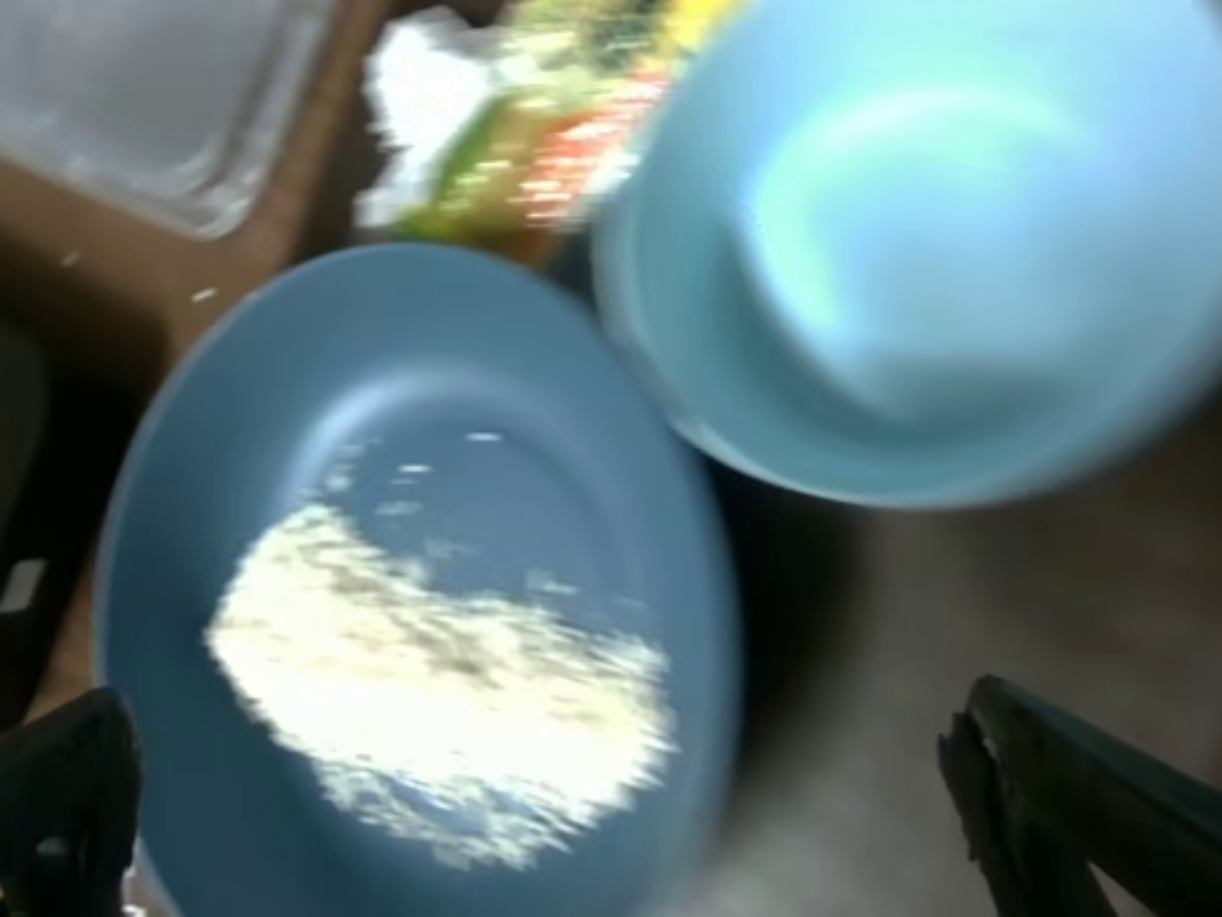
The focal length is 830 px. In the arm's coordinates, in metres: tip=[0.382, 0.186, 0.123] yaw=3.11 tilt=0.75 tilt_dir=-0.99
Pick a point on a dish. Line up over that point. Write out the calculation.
Dish: pixel (406, 368)
Spot straight below the gripper: (736, 684)
Gap right in the image ≈ -0.107 m
Gap up in the image ≈ 0.088 m
Image right, in the arm's axes = (cos(yaw), sin(yaw)) = (cos(3.11), sin(3.11)) = (-1.000, 0.032)
Image up, in the arm's axes = (-sin(yaw), cos(yaw)) = (-0.032, -1.000)
Move = gap right * image right + gap up * image up = -0.107 * (-1.000, 0.032) + 0.088 * (-0.032, -1.000) = (0.104, -0.091) m
Target = tip + move = (0.382, 0.186) + (0.104, -0.091) = (0.486, 0.095) m
Distance to move = sqrt(0.104^2 + (-0.091)^2) = 0.138 m
Lined up before the move (within 0.02 m)? 0.138 >= 0.02, so no
